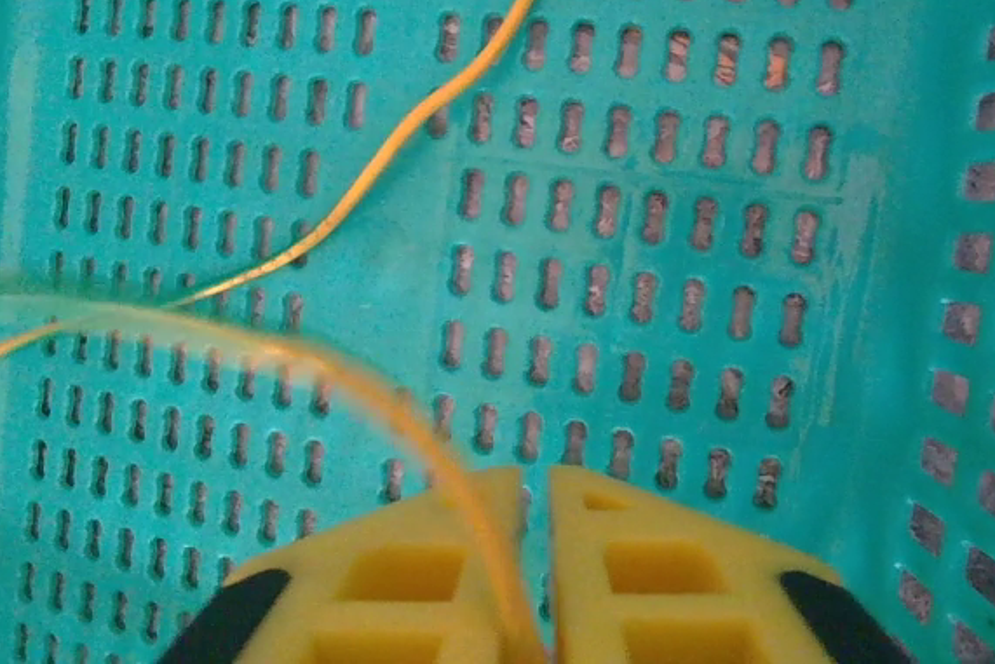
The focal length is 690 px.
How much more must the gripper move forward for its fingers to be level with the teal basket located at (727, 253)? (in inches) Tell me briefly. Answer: Approx. 1.6in.
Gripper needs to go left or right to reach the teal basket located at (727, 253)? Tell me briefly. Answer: Right!
